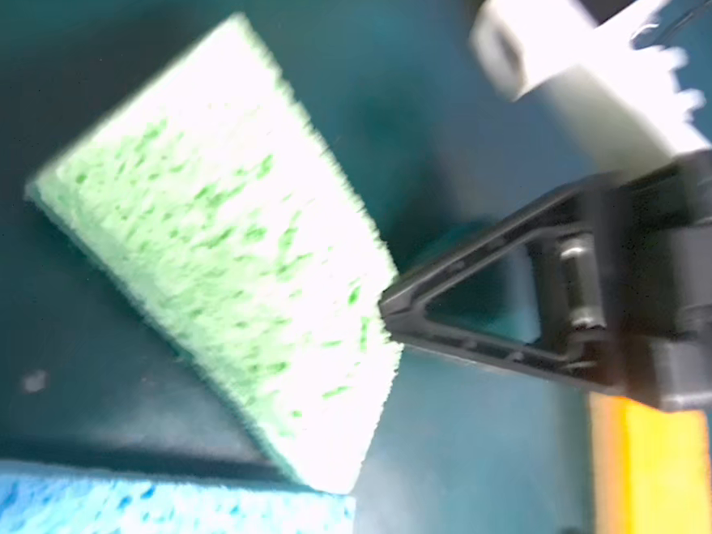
Prompt: Does the green sponge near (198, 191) fall inside the left half of the frame?
Response: yes

Prompt: For the green sponge to come late in a sideways sweep across the picture, which side should the sweep start on, left or right?
Response: right

